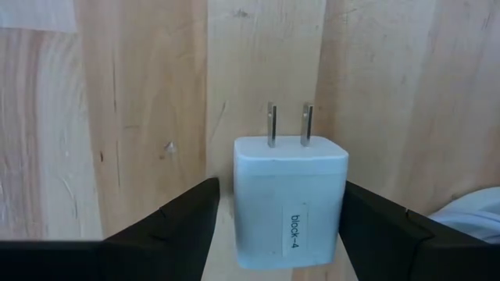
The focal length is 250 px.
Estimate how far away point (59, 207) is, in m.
0.096
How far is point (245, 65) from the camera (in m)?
0.090
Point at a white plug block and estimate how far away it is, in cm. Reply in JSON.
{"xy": [289, 198], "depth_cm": 7.7}
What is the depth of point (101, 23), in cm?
7.9
